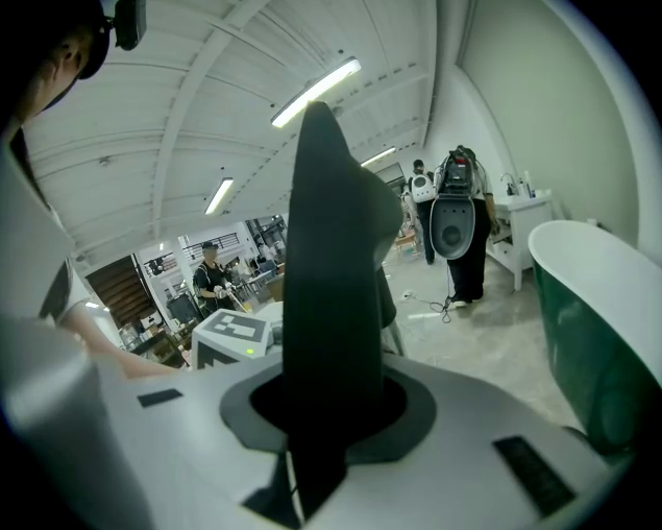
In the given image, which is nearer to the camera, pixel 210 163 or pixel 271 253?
pixel 210 163

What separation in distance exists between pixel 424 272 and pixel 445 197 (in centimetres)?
141.4

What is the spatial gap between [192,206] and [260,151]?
6.190 ft

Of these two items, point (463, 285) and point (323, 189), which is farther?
point (463, 285)

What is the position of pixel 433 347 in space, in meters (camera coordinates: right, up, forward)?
(0.766, -0.620, 0.975)

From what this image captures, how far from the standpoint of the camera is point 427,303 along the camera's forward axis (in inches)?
58.39

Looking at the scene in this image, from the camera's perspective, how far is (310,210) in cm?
6.5

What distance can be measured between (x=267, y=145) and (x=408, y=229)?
3090mm

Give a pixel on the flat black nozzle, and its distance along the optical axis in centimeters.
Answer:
(332, 260), 6.2 centimeters

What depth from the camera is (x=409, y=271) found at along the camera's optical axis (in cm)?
237.4

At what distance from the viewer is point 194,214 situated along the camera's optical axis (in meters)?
2.96

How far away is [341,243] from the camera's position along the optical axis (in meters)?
0.06

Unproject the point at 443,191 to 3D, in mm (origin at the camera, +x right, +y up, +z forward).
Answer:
(859, 567, 993)

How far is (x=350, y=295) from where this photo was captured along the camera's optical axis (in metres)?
0.06

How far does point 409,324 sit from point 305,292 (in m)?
1.57

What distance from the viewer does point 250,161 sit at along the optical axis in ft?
7.90

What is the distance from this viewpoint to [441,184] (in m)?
0.98

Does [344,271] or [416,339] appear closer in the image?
[344,271]
